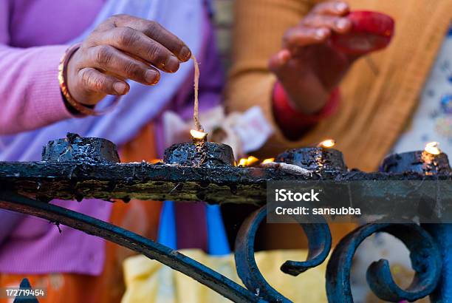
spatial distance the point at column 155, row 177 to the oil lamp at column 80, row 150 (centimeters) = 5.3
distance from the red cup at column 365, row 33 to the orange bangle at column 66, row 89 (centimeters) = 28.1
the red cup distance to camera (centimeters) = 74.2
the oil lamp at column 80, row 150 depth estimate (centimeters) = 52.8
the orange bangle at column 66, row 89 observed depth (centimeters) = 62.3
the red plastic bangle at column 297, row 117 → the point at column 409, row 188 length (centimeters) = 40.1
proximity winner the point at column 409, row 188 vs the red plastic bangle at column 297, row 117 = point at column 409, row 188
